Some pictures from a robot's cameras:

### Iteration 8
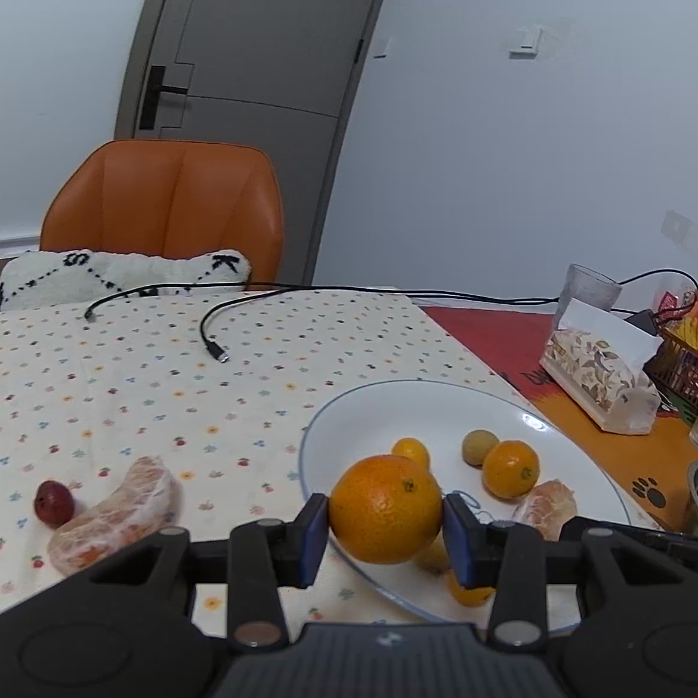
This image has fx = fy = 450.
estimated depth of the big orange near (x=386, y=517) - 13.5 cm

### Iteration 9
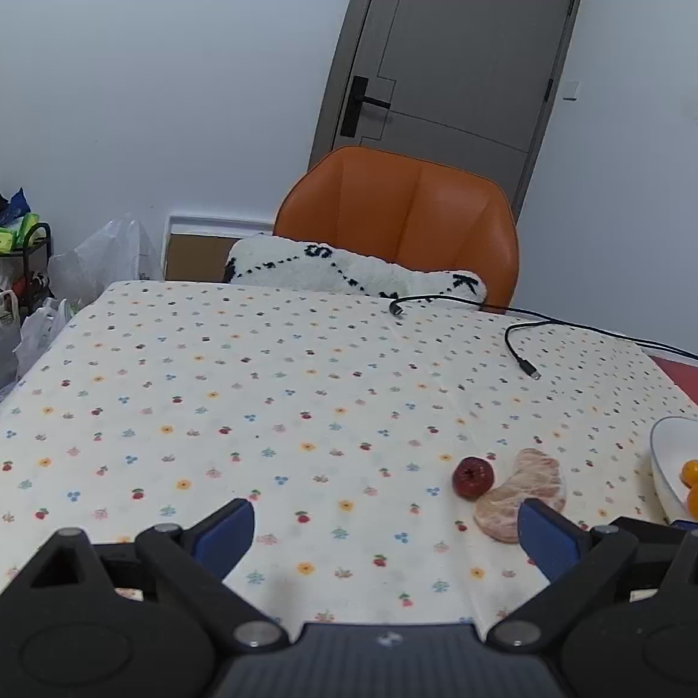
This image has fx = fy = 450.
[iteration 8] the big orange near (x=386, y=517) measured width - 3.8 cm
